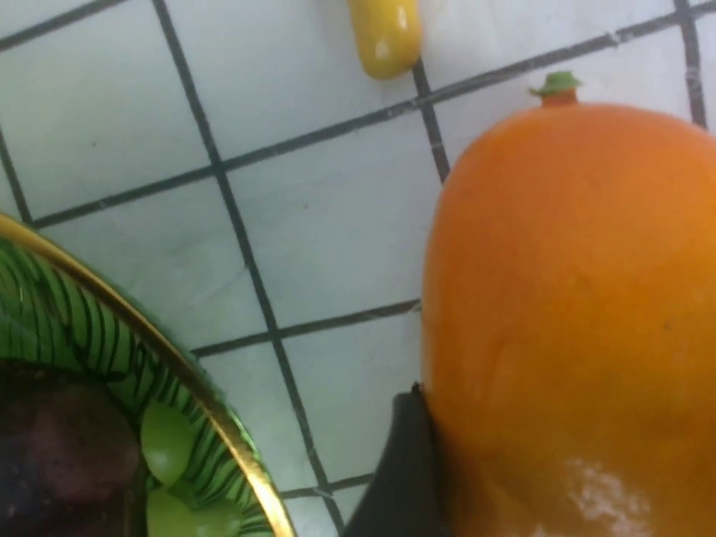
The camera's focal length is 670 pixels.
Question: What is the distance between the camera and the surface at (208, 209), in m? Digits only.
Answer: 0.157

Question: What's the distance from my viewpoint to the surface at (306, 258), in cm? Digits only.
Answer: 15.7

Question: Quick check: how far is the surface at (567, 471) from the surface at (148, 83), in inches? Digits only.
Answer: 4.7

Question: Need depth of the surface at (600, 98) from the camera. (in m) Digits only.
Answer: 0.138

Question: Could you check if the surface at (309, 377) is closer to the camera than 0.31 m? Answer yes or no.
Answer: yes

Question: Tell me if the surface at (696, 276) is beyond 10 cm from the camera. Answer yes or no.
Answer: no

